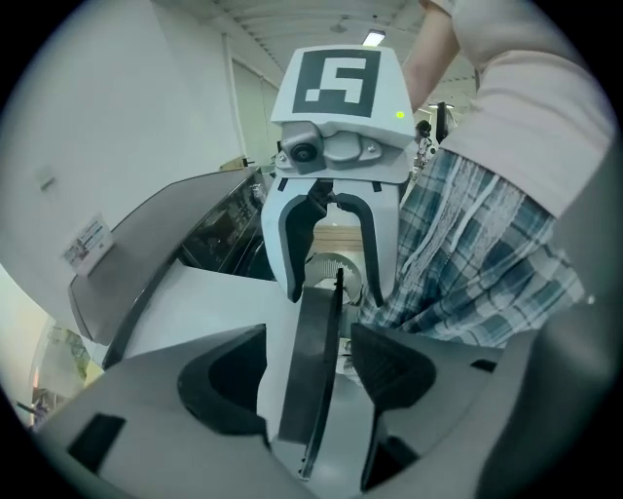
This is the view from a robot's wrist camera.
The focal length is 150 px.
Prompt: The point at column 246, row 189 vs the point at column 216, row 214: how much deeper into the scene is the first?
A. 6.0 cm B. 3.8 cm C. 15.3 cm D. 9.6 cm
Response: D

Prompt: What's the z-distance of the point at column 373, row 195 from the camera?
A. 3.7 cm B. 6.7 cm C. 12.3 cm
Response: C

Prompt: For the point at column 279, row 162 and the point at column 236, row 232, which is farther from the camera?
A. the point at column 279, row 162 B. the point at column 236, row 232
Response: B

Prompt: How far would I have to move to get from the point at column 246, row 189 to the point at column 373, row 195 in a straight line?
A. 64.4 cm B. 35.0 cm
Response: B

